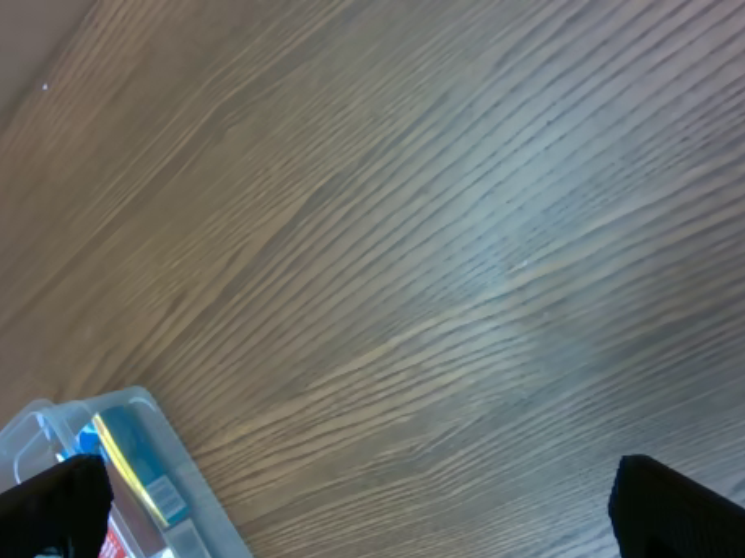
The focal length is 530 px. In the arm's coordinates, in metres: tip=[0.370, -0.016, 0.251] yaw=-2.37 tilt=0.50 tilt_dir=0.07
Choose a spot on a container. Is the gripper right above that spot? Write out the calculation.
Container: at (182, 545)
Where the gripper would land: (514, 300)
Error right in the picture ~ -0.246 m
Error up in the picture ~ -0.208 m
Picture right, in the arm's axes = (cos(yaw), sin(yaw)) = (cos(-2.37), sin(-2.37)) = (-0.717, -0.697)
Picture up, in the arm's axes = (-sin(yaw), cos(yaw)) = (0.697, -0.717)
Move = error right * picture right + error up * picture up = -0.246 * (-0.717, -0.697) + (-0.208) * (0.697, -0.717) = (0.031, 0.321) m
Goal = tip + move = (0.370, -0.016) + (0.031, 0.321) = (0.401, 0.305) m
Distance to move = sqrt(0.031**2 + 0.321**2) = 0.322 m
Lined up (within 0.02 m)? 0.322 >= 0.02, so no
